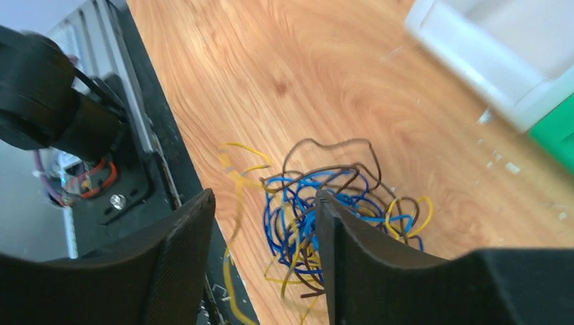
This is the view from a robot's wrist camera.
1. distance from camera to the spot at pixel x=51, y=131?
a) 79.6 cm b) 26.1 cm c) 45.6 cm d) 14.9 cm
b
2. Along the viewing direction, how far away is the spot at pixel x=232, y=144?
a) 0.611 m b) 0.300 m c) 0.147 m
b
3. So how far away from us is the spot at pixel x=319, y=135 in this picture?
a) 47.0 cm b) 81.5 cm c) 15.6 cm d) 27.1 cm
d
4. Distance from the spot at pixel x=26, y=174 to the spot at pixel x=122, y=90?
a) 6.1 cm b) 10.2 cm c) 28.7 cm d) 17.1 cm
d
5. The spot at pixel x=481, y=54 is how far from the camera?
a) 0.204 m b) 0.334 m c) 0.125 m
a
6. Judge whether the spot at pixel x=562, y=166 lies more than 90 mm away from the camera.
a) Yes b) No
a
